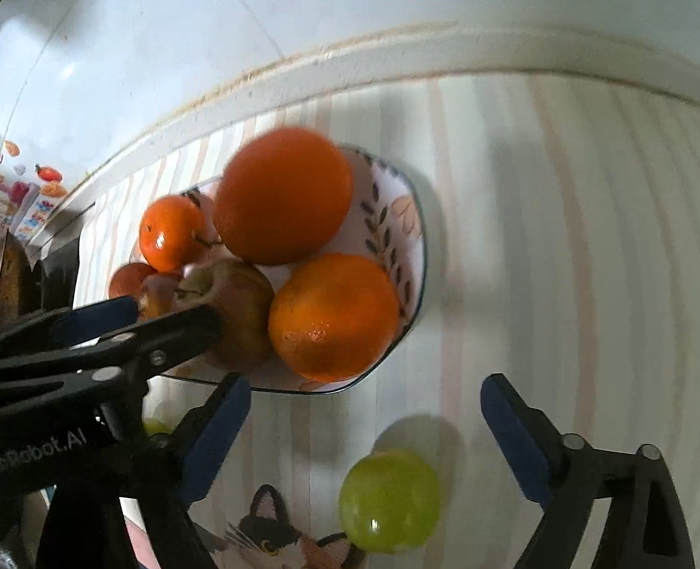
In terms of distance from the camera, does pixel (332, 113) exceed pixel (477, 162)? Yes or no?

Yes.

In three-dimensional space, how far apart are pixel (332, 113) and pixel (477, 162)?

12.9 cm.

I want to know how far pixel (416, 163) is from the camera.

20.0 cm.

